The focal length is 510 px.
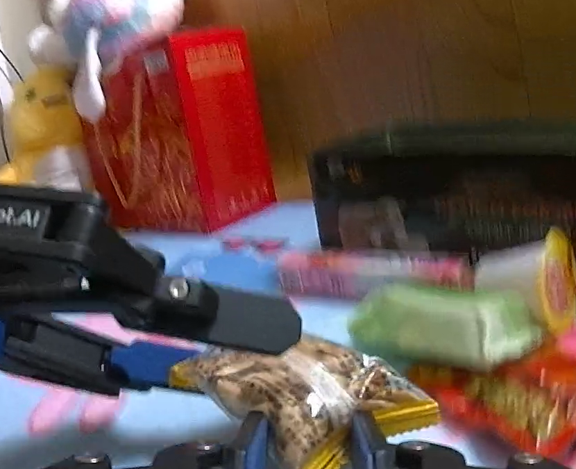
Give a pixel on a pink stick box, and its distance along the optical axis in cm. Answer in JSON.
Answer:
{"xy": [375, 272], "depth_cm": 29.0}

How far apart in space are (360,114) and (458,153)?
10.61 inches

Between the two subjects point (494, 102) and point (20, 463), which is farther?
point (494, 102)

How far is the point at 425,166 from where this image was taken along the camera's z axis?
0.274 m

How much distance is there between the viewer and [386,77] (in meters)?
0.484

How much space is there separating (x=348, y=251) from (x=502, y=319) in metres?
0.133

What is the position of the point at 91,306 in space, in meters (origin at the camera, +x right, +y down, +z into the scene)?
(-0.053, 0.018, 0.133)

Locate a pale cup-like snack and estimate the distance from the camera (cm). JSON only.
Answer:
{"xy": [542, 275], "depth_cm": 21.8}

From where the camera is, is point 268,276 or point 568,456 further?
point 268,276

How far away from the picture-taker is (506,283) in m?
0.227

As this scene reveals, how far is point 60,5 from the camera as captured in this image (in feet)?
1.897

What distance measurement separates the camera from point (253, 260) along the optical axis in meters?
0.408

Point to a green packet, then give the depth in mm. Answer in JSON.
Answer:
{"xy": [448, 324], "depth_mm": 199}

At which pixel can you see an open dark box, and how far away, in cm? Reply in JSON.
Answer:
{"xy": [486, 202], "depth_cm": 25.8}

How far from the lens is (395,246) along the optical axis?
0.988 feet

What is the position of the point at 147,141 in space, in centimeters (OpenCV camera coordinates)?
(-14.4, -9.8, 51.6)

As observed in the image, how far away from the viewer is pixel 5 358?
0.574 feet

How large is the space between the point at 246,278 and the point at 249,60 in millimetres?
258

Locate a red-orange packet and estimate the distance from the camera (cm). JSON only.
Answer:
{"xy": [528, 397], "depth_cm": 17.0}

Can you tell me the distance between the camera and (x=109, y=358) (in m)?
0.200

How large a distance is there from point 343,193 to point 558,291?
0.456 ft

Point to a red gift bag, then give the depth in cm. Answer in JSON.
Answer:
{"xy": [181, 133], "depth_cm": 47.8}

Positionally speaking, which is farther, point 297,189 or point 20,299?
point 297,189
